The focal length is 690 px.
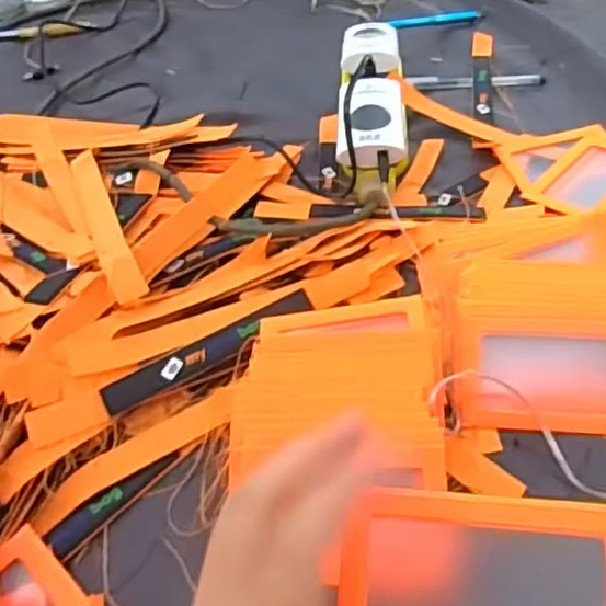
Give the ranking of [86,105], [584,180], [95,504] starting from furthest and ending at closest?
[86,105], [584,180], [95,504]

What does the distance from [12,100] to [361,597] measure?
672 millimetres

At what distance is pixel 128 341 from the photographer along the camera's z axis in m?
0.462

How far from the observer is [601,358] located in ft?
1.321

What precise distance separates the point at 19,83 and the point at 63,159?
248 mm

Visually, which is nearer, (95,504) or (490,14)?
(95,504)

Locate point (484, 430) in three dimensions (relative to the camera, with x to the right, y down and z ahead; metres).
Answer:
(0.105, 0.069, 0.406)

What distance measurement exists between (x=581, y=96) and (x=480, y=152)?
13.9 centimetres

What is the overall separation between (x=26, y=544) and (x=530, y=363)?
11.07 inches

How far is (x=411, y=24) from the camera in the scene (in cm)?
71.4

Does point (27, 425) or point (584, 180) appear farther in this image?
point (584, 180)

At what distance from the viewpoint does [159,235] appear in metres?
0.493

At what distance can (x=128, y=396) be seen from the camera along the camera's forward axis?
44.4 cm

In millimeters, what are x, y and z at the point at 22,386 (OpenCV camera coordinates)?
(-155, 42, 424)

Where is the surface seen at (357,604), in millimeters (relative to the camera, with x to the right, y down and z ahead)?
(21, 103, 269)

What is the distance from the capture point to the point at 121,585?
0.388m

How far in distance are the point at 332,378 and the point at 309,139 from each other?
11.00 inches

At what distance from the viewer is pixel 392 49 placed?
0.613 metres

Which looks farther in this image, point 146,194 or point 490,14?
point 490,14

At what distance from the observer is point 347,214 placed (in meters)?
0.533

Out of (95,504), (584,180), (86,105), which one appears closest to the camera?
(95,504)

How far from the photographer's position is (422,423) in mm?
378

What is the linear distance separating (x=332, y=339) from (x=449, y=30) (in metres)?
0.444
